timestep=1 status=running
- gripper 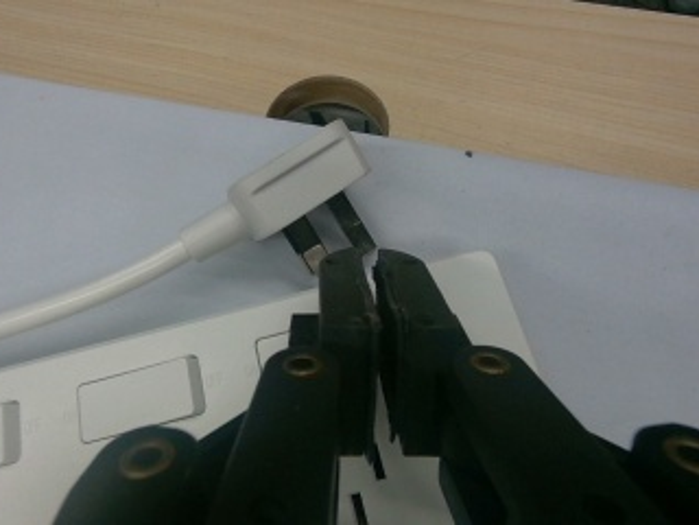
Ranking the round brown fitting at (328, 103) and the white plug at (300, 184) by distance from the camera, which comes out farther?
the round brown fitting
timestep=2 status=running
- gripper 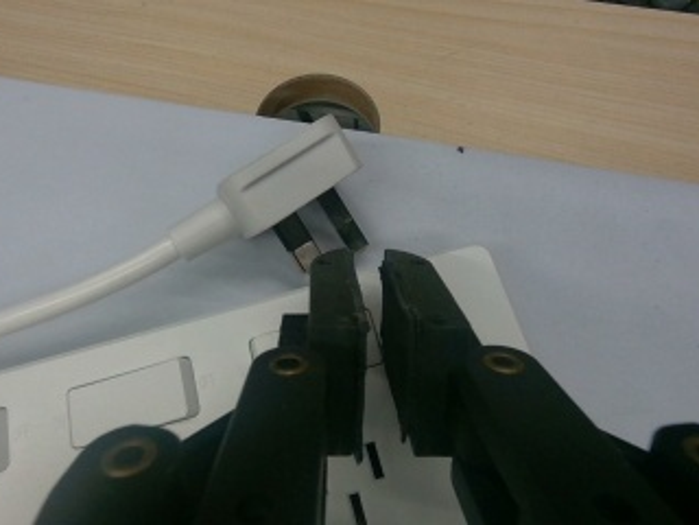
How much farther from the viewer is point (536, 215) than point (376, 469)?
about 4.6 cm
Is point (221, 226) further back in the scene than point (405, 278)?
yes
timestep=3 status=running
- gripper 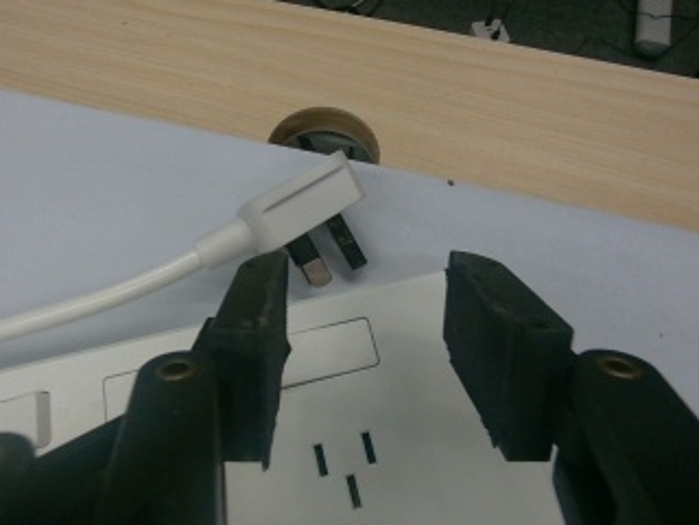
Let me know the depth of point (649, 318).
about 16.3 cm
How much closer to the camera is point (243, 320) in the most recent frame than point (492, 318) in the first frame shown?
4.2 cm
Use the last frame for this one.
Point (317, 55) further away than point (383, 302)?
yes
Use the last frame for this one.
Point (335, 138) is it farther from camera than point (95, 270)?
yes
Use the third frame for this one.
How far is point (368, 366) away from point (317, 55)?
about 16.5 cm
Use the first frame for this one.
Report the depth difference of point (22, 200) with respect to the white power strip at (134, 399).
about 4.6 cm
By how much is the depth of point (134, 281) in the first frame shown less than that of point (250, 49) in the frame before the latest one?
7.7 cm
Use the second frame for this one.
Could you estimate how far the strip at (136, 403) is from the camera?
about 10.6 cm
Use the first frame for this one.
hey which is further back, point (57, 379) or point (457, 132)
point (457, 132)
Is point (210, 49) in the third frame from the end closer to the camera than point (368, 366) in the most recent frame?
no
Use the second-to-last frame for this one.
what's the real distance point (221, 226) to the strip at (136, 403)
about 4.8 cm
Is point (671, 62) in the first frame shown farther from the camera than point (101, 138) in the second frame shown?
yes
